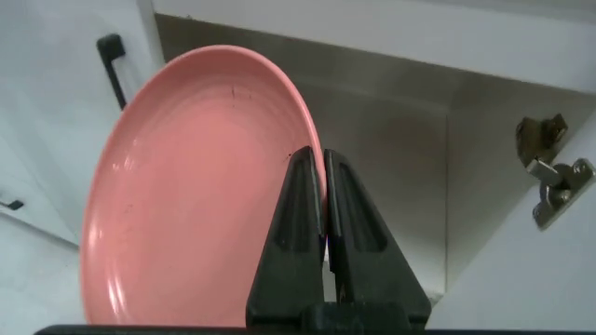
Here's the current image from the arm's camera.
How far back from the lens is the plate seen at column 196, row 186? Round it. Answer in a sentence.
The camera is 18cm from the plate seen at column 196, row 186.

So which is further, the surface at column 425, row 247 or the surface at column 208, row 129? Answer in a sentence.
I think the surface at column 425, row 247.

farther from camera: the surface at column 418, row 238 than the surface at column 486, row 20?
Yes.

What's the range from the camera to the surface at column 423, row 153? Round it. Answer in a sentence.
Its depth is about 68cm.

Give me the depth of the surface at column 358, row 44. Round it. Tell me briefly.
Approximately 21cm.

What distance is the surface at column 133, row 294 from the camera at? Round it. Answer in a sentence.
It's roughly 17cm from the lens.

